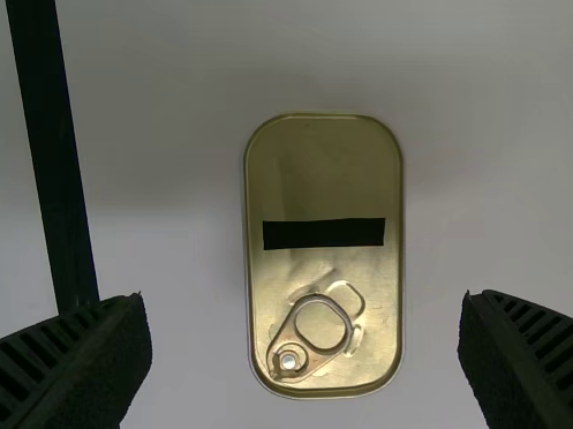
Find the true width of the gold-lidded tin. Answer in centimetres.
5.6
I'd like the real length of the gold-lidded tin, please. Answer in centimetres.
10.1
